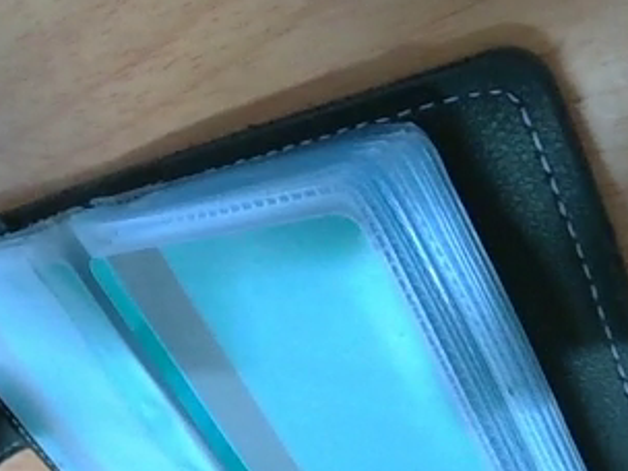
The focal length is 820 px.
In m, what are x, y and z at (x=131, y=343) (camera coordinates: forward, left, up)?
(0.135, 0.031, -0.018)

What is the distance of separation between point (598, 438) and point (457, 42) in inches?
2.21

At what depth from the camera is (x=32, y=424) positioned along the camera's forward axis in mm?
181

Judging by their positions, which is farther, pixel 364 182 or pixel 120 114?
pixel 120 114

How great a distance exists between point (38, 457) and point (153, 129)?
131mm

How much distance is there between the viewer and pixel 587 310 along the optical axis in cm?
9.8

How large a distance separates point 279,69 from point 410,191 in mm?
25

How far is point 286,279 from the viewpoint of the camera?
0.11 metres

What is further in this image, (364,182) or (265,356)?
(265,356)

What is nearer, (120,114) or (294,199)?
(294,199)

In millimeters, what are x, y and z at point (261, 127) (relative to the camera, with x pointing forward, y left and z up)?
(110, 7, 14)

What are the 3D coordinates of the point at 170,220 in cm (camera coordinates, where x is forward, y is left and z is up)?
(11.2, 2.0, 0.2)

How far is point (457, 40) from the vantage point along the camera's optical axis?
91 millimetres

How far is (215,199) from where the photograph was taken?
0.11m

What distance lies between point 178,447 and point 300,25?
3.38 inches

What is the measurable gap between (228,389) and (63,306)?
0.116 ft

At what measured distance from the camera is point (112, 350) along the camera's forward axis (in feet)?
0.46

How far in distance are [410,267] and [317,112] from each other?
2.3 centimetres

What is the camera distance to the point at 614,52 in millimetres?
84

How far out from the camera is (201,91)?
0.11m

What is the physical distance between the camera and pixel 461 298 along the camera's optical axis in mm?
98
